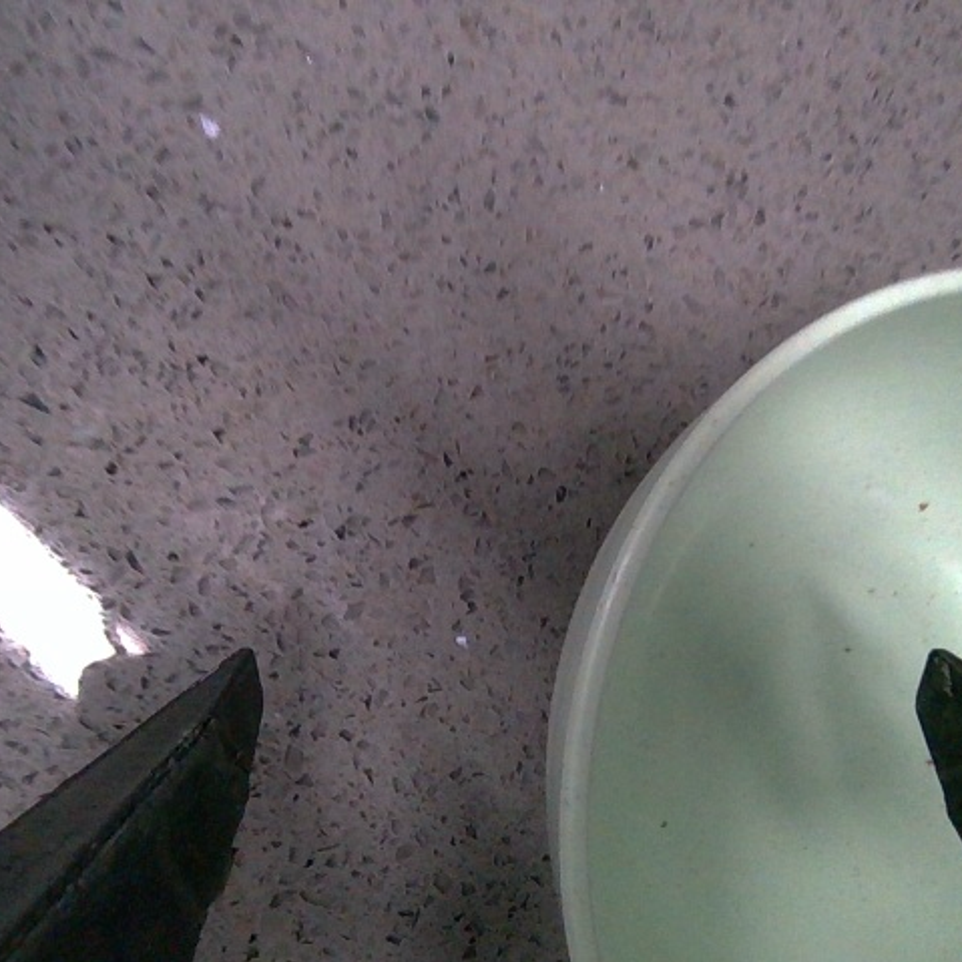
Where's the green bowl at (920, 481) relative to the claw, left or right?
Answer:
right
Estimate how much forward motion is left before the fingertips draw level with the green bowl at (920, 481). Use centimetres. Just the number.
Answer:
5.0
